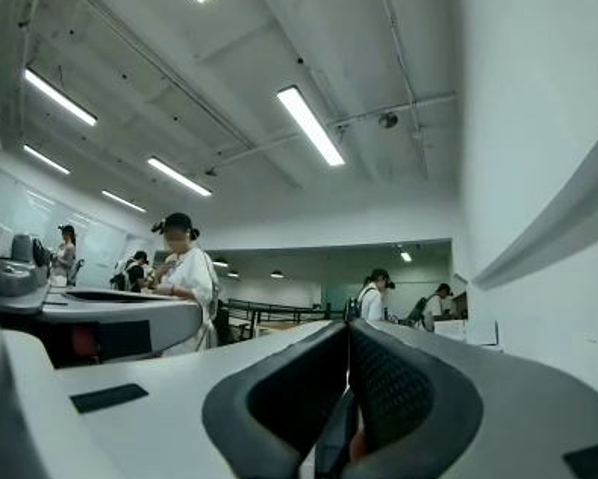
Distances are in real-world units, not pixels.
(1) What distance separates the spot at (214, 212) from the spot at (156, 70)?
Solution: 11.8ft
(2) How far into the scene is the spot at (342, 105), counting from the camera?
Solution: 7.1ft
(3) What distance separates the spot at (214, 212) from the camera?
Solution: 18.4ft
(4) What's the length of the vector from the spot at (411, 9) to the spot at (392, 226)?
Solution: 8.9ft
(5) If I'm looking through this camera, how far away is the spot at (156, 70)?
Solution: 7.6ft
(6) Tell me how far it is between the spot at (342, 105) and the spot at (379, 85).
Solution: 1.5ft
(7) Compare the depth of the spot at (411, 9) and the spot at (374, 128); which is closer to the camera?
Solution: The spot at (411, 9)
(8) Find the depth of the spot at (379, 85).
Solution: 6.3ft
